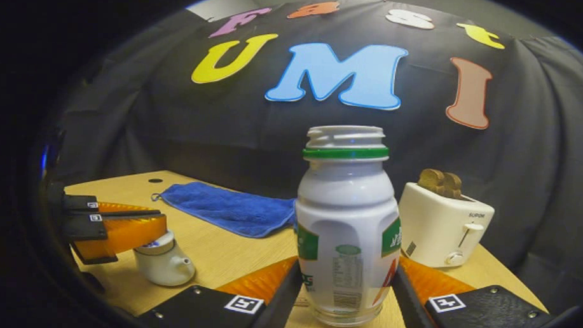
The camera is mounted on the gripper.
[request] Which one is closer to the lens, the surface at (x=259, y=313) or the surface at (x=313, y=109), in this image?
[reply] The surface at (x=259, y=313).
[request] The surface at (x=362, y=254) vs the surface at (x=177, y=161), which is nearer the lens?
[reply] The surface at (x=362, y=254).
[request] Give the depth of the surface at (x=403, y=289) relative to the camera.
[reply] ~0.073 meters.
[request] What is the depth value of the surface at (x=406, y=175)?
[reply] ~0.441 meters.
